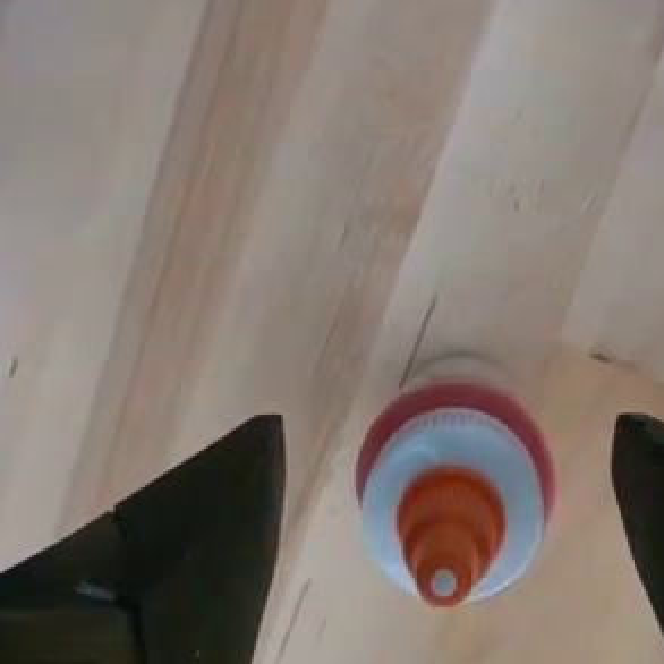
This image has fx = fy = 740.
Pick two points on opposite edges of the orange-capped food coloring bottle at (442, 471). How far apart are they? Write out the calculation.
Actual size ≈ 3.5 cm
Edge pixels: (394, 400), (515, 578)
Size in the image = √((515 - 394)² + (578 - 400)²) = 215 px
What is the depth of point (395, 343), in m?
0.203
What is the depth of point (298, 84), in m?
0.204
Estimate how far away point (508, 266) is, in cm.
19.9
